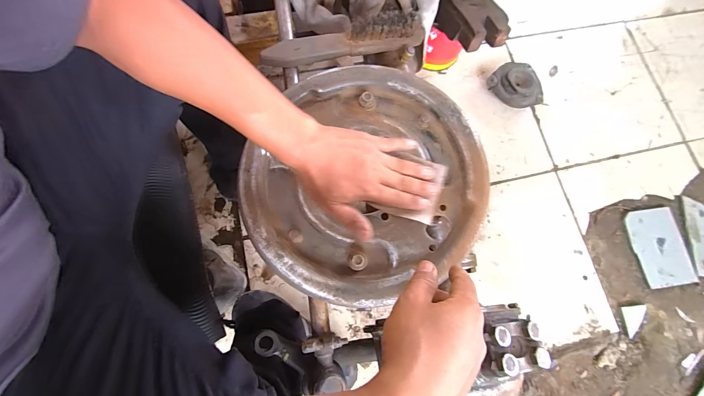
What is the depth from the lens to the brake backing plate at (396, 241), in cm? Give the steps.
Edges: (239, 186), (490, 186)
True size across the view ≈ 30.8 cm
Size in pixels = 490 - 239 = 251 px
Focal length ≈ 310 px
Depth = focal length × true size / size in pixels = 310 × 30.8 / 251 = 38.0 cm
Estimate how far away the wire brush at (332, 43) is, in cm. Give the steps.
Edges: (260, 57), (421, 24)
True size across the view ≈ 23.3 cm
Size in pixels = √((421 - 260)² + (57 - 24)²) = 164 px
Depth = focal length × true size / size in pixels = 310 × 23.3 / 164 = 44.0 cm
